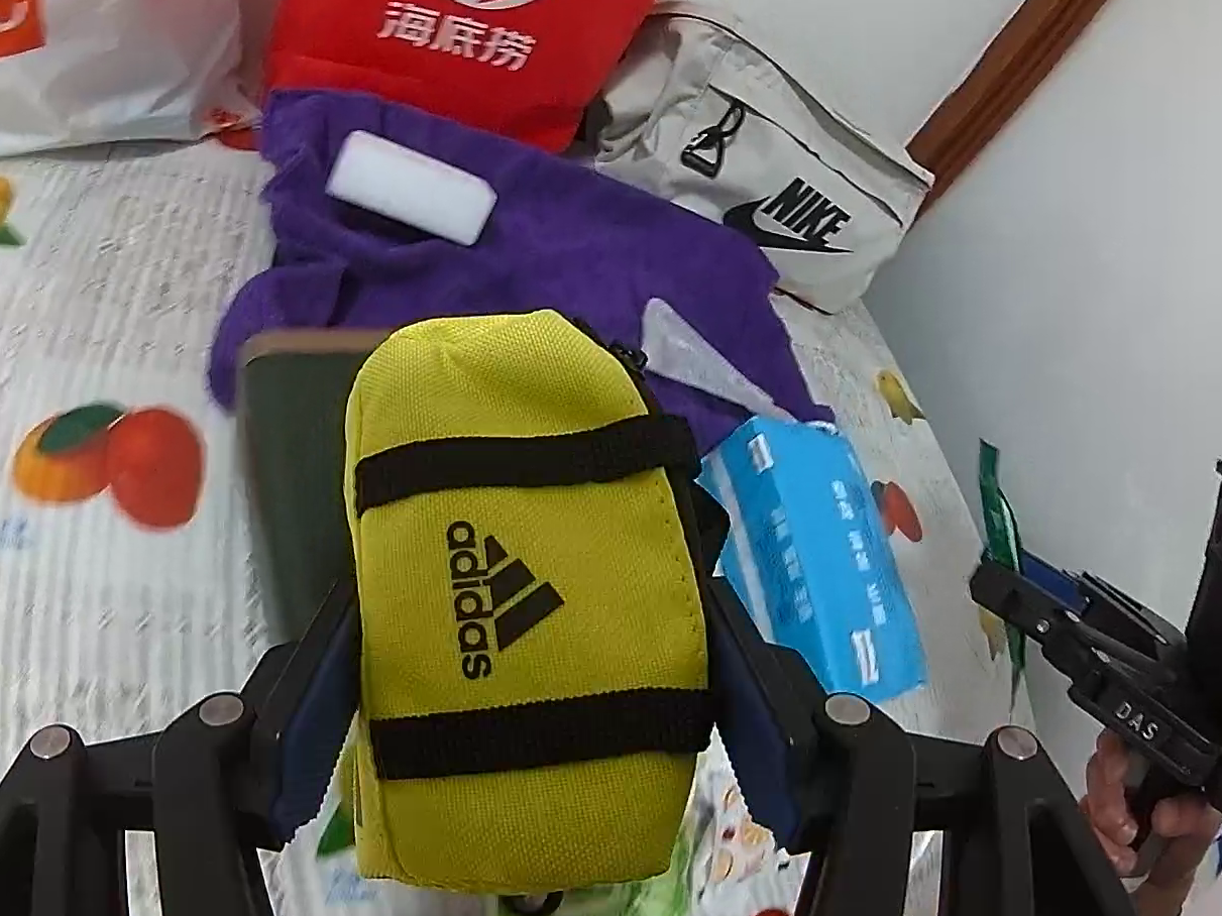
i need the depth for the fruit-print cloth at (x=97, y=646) The fruit-print cloth at (x=97, y=646) sits about 16.6 centimetres away.
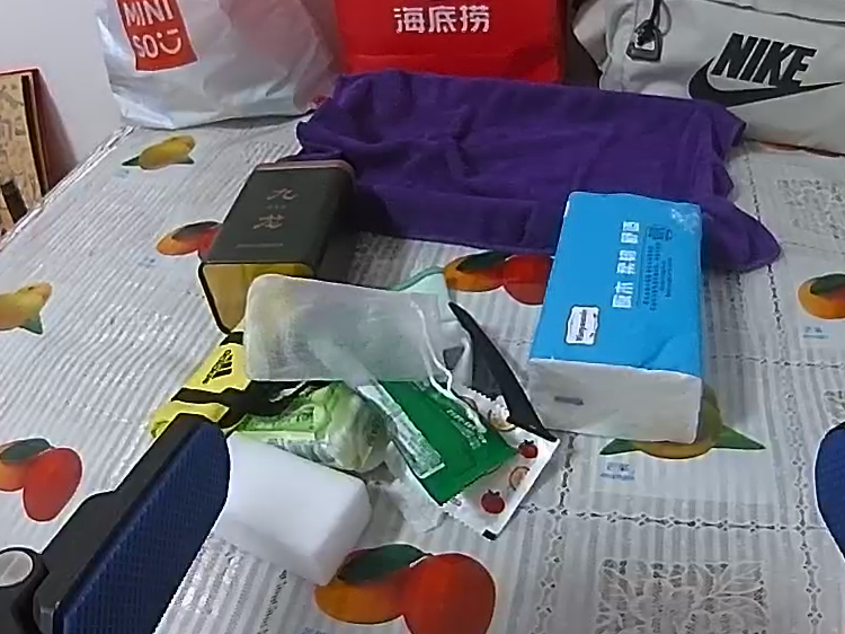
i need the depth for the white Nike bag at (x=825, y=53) The white Nike bag at (x=825, y=53) sits about 58.3 centimetres away.
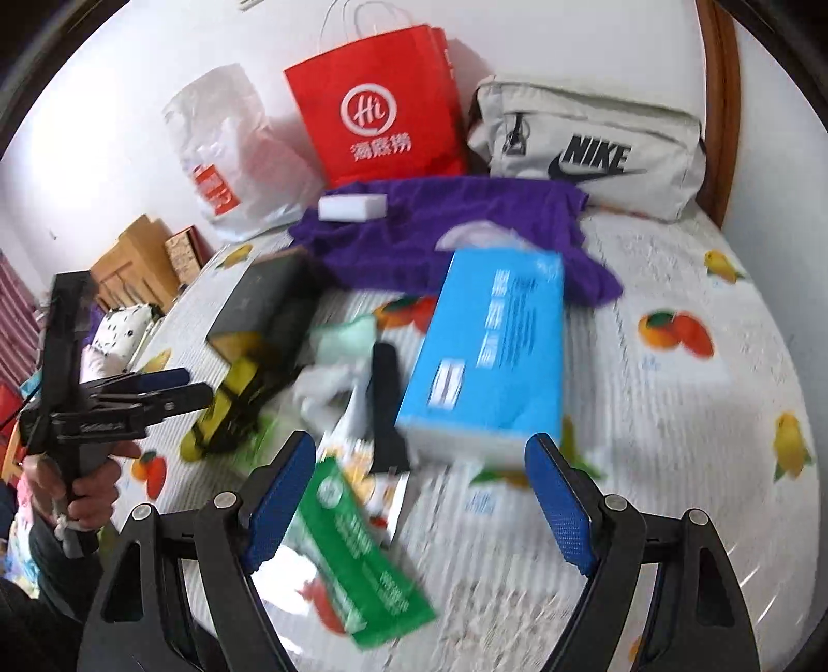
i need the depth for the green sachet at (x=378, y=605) The green sachet at (x=378, y=605) sits about 14.2 centimetres away.
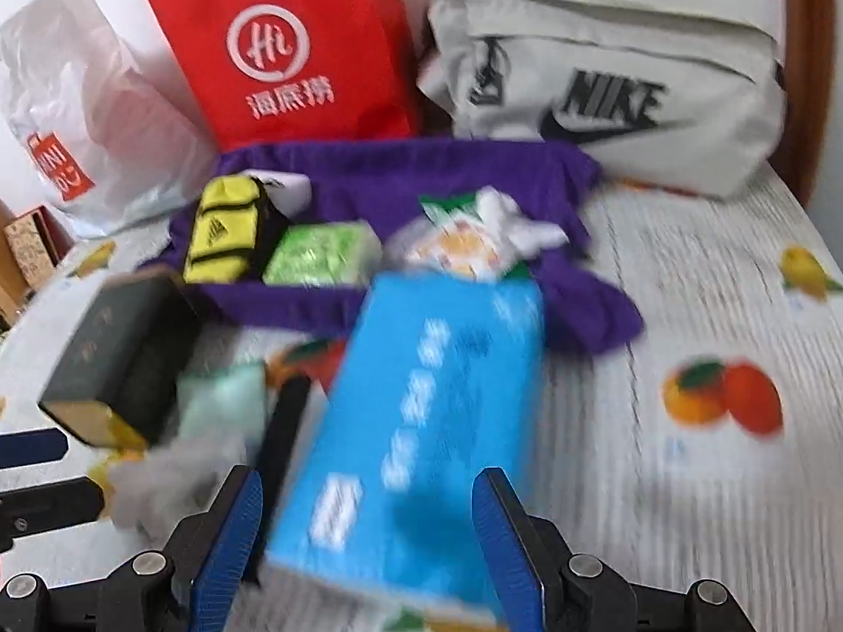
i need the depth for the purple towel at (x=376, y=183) The purple towel at (x=376, y=183) sits about 40.9 centimetres away.
